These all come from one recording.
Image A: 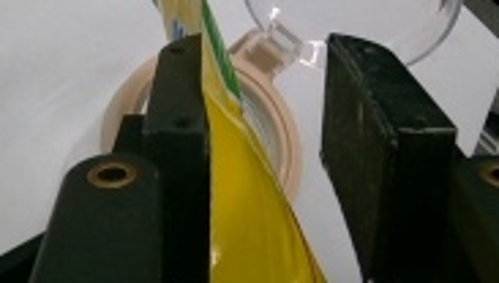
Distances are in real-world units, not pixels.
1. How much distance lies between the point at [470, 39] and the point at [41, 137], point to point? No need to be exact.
13 in.
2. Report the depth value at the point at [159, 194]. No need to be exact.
3 in.
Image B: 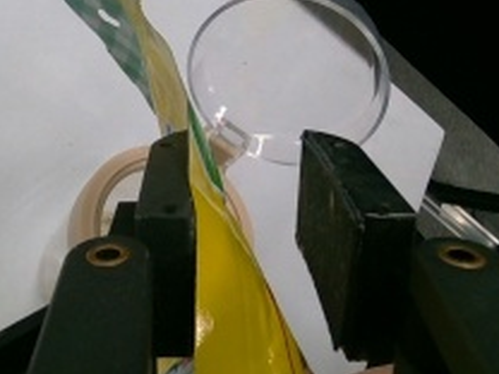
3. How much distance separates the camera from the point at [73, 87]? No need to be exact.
13 in.
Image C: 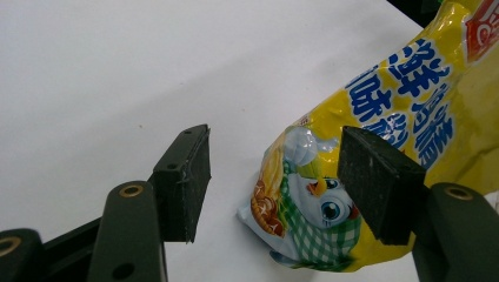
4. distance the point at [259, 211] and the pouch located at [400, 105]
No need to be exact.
4 in.
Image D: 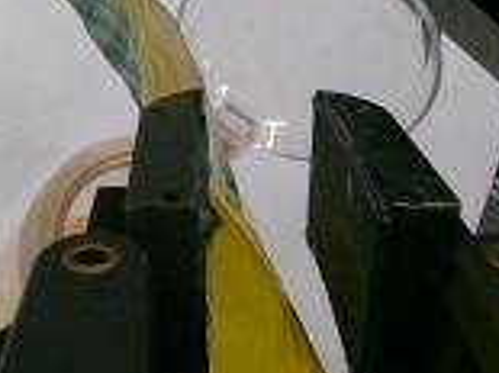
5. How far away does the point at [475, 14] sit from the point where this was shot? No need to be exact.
56 in.
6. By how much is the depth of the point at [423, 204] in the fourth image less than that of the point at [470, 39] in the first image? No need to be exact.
15 in.
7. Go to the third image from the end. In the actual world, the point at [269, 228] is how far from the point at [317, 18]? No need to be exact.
8 in.
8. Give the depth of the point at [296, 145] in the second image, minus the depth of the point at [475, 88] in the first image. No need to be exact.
-9 in.
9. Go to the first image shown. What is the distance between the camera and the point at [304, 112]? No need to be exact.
15 in.
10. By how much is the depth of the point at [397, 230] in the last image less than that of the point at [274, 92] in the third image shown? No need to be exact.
8 in.
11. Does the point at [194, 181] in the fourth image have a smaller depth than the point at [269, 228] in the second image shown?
Yes.
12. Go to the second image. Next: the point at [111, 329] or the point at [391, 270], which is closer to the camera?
The point at [111, 329].
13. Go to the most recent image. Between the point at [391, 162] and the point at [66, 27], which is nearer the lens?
The point at [391, 162].
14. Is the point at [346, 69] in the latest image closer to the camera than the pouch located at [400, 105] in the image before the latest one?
No.
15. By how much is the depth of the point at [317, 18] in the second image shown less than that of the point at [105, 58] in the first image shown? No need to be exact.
5 in.
